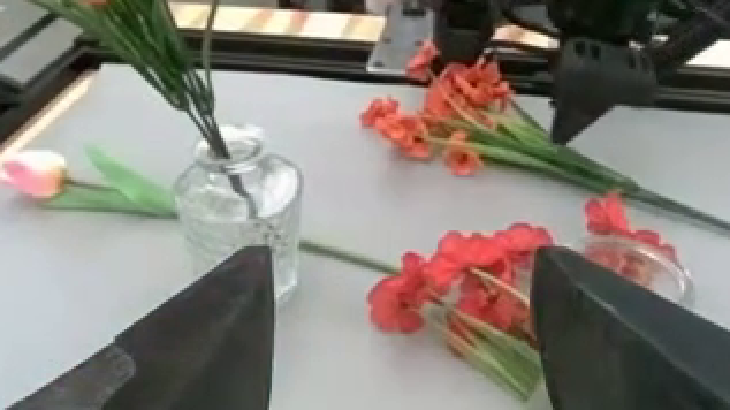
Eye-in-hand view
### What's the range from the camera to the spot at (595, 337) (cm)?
About 8.7 cm

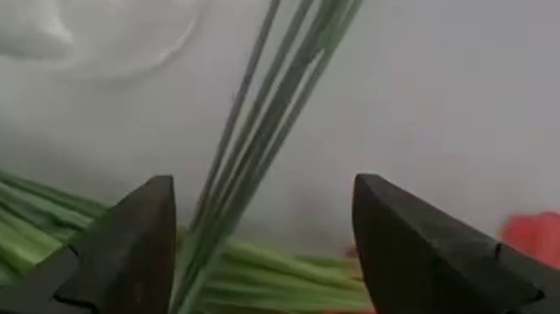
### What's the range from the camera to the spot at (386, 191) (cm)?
About 9.9 cm

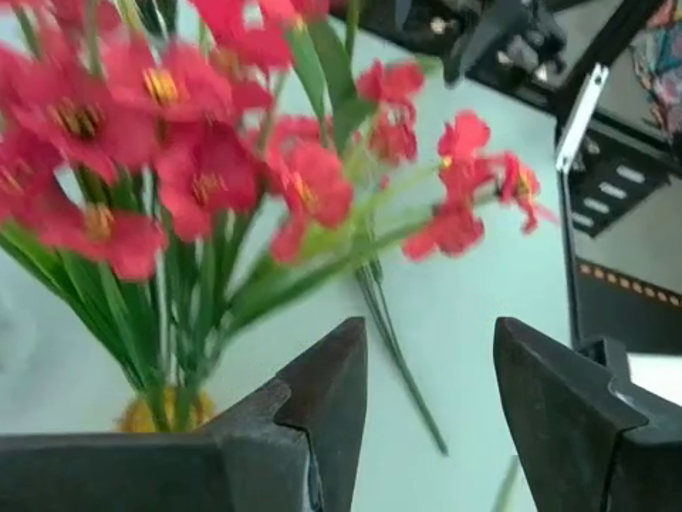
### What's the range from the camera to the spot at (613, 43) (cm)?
About 57.6 cm

